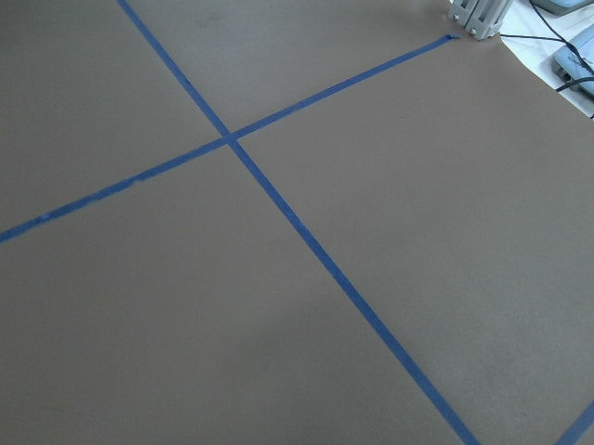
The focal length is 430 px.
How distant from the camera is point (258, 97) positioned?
0.481m

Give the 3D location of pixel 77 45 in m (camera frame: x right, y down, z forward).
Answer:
(-0.250, -0.202, 0.488)

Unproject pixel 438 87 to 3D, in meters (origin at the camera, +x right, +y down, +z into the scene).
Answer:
(0.172, -0.165, 0.524)

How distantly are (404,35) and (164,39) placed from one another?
308 millimetres

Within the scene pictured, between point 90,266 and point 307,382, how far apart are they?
20.3 cm

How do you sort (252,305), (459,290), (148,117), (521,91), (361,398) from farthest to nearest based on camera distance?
(521,91)
(148,117)
(459,290)
(252,305)
(361,398)

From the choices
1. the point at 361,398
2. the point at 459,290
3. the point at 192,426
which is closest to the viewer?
the point at 192,426

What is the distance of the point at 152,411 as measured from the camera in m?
0.312

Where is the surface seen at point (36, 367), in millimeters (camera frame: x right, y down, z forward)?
(-192, 107, 316)

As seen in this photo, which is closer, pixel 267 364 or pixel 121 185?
pixel 267 364

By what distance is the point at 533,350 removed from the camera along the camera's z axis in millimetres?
369

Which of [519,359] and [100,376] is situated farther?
[519,359]

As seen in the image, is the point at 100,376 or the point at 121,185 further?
the point at 121,185

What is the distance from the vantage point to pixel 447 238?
0.416 meters

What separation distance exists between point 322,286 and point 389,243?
8.1cm

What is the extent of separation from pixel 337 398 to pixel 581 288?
0.853 feet

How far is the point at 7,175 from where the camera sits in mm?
394

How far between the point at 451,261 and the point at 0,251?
39.5 centimetres

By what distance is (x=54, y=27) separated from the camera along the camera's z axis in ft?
1.635

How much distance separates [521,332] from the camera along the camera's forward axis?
37.6 cm

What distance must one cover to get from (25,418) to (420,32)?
598 mm

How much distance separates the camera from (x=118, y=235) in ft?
1.236

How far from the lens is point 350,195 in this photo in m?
0.428
